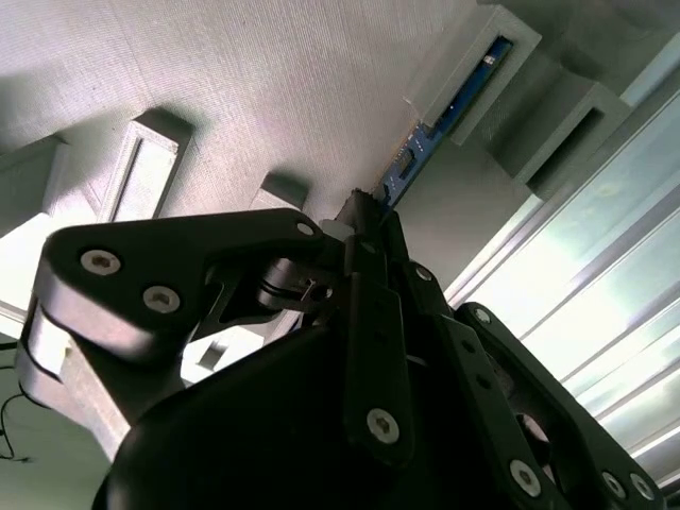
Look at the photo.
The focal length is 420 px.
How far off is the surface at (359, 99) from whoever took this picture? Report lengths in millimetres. 142 millimetres from the camera.
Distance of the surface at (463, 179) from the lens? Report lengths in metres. Approximately 0.156 metres.
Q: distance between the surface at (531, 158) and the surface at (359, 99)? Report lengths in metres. I get 0.059 metres.
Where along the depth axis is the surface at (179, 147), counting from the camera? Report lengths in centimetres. The depth is 14.2 centimetres.
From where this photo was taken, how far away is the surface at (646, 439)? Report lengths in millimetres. Depth: 241 millimetres.
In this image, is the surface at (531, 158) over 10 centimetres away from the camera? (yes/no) Yes.
